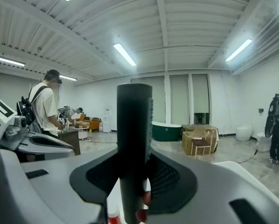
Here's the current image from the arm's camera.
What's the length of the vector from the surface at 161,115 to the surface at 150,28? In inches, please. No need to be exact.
about 123 in

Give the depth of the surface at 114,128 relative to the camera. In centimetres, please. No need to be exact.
about 432 cm

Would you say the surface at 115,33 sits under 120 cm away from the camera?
no

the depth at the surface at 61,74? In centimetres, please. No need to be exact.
about 319 cm

